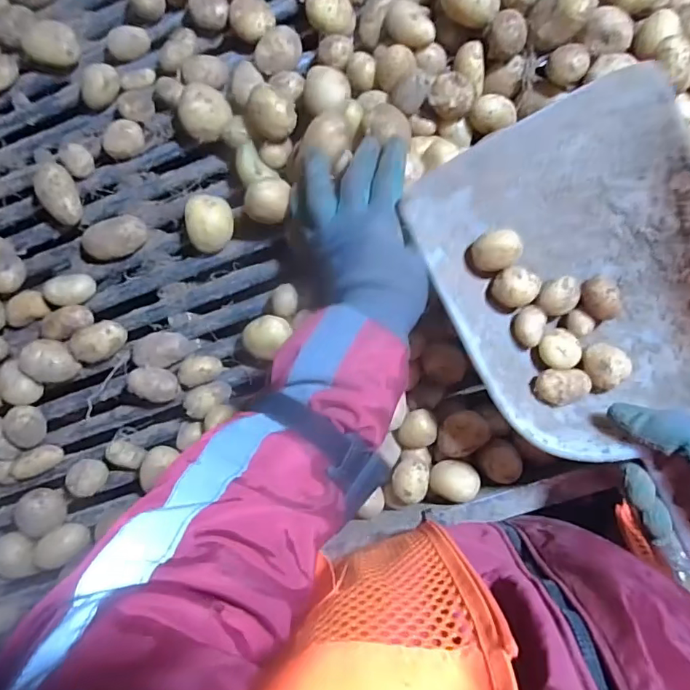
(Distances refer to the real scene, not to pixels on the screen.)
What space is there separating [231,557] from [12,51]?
587mm

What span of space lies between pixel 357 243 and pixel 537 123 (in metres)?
0.157

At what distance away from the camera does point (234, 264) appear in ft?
1.785

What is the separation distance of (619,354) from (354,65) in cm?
35.1

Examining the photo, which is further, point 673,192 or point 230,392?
point 230,392

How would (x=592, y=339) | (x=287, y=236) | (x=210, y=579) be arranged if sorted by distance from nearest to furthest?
(x=210, y=579), (x=592, y=339), (x=287, y=236)

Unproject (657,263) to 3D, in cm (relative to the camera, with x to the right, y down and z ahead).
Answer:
(22.9, -5.9, 37.5)

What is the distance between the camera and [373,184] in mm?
419

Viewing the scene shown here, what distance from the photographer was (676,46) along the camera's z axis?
398 mm

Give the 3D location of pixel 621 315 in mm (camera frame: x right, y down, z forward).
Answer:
(213, -23, 395)

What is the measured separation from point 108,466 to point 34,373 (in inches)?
4.80

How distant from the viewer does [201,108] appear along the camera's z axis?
49.1cm

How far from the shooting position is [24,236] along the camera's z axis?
1.820ft

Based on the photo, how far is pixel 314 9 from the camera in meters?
0.477

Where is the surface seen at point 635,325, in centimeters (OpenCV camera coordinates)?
(22.2, -1.5, 39.3)

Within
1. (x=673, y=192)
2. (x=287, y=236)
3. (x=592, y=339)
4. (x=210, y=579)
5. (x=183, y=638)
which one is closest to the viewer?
(x=183, y=638)

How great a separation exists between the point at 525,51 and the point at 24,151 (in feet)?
1.709

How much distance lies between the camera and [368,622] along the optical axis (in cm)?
24.1

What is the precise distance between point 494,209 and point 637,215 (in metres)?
0.099

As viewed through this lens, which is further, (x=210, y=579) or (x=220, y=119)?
(x=220, y=119)

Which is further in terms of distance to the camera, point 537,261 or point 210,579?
point 537,261

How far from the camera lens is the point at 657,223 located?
362 mm

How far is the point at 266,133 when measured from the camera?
0.469 m
